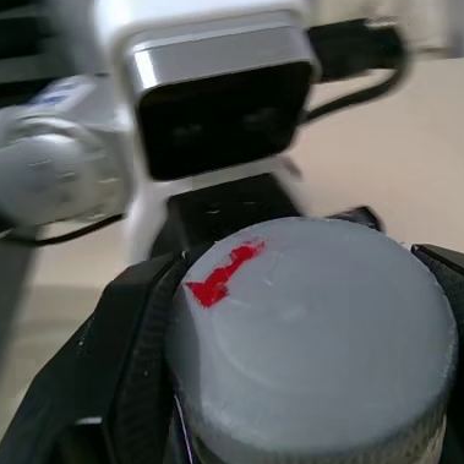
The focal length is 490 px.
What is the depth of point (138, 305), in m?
0.072
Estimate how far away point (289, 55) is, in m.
0.105
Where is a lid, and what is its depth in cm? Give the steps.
Position in the image: (309, 345)
Opposite edges: (170, 366), (454, 366)
Size in the image = 454 − 170 = 284 px
Actual size ≈ 4.2 cm
Distance from the camera = focal length × actual size ÷ size in the image = 490 × 4.2 ÷ 284 = 7.2 cm
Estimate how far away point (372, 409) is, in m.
0.065
